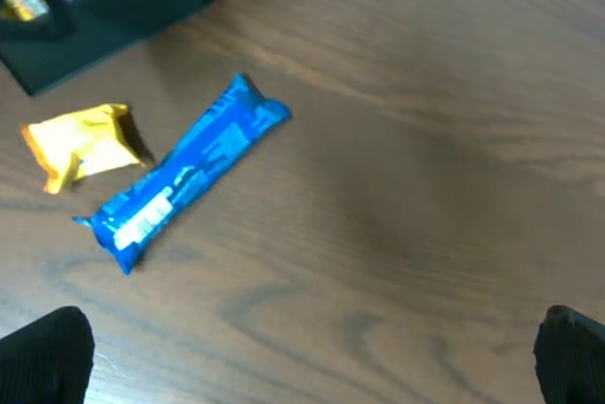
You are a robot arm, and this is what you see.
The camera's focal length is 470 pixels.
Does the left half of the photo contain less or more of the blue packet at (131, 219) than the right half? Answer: more
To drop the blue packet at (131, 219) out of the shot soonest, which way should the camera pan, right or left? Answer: right
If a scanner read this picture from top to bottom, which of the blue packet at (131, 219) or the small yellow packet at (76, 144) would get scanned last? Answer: the blue packet
